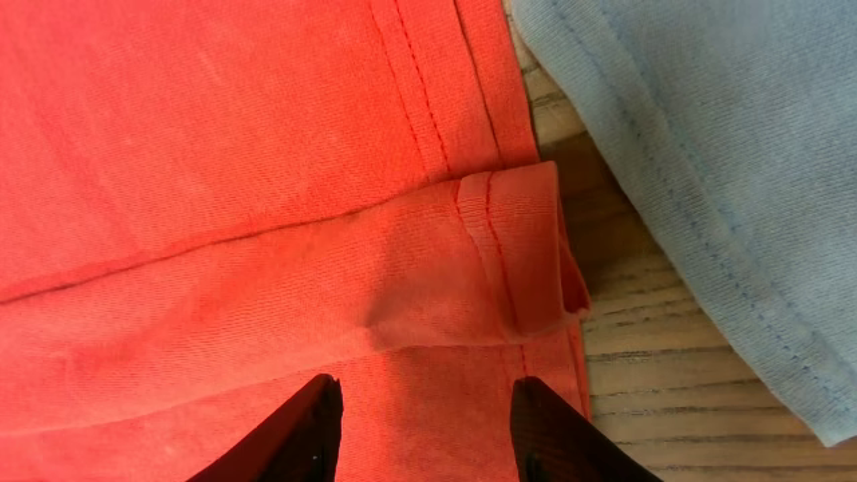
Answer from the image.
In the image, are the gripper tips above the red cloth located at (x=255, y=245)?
No.
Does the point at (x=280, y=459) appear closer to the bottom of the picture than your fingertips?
Yes.
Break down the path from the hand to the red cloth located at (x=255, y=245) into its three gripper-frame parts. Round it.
Left by 5 cm; up by 2 cm; forward by 4 cm.
